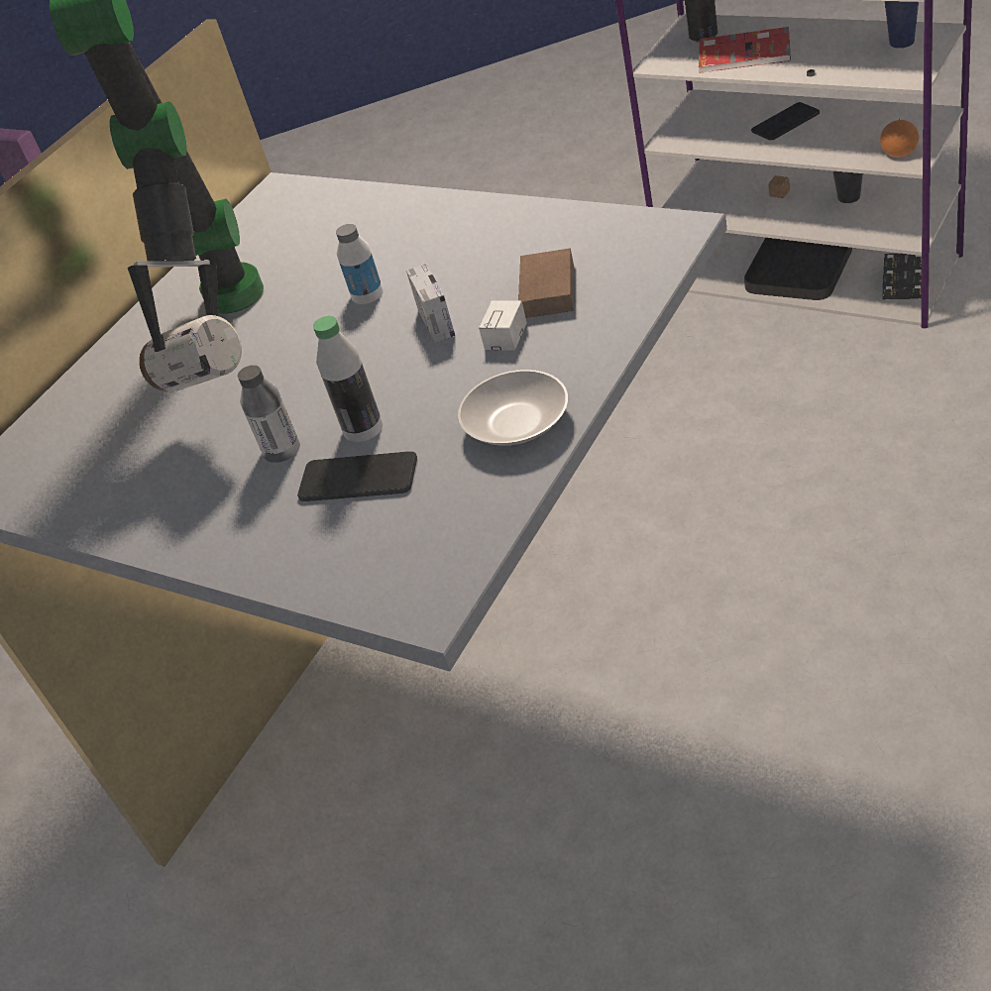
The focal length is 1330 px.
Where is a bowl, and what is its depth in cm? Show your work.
Location: (512, 407)
Endpoints: (459, 421), (566, 394)
Size in pixels = √((566 - 459)² + (421 - 394)²) = 110 px
Actual size ≈ 13.9 cm
Distance = focal length · actual size / size in pixels = 1330 · 13.9 / 110 = 168.1 cm
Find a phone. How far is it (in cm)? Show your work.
Location: (358, 476)
Endpoints: (301, 481), (414, 471)
Size in pixels = √((414 - 301)² + (481 - 471)²) = 113 px
Actual size ≈ 14.7 cm
Distance = focal length · actual size / size in pixels = 1330 · 14.7 / 113 = 173.0 cm
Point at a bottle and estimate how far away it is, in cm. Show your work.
Location: (346, 383)
Endpoints: (325, 385), (363, 371)
Size in pixels = √((363 - 325)² + (385 - 371)²) = 40 px
Actual size ≈ 5.1 cm
Distance = focal length · actual size / size in pixels = 1330 · 5.1 / 40 = 169.6 cm
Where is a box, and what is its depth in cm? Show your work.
Location: (502, 325)
Endpoints: (502, 301), (502, 349)
Size in pixels = 349 - 301 = 48 px
Actual size ≈ 6.7 cm
Distance = focal length · actual size / size in pixels = 1330 · 6.7 / 48 = 185.6 cm
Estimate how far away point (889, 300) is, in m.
3.143
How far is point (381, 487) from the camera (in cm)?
163.5
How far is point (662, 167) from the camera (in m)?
3.799
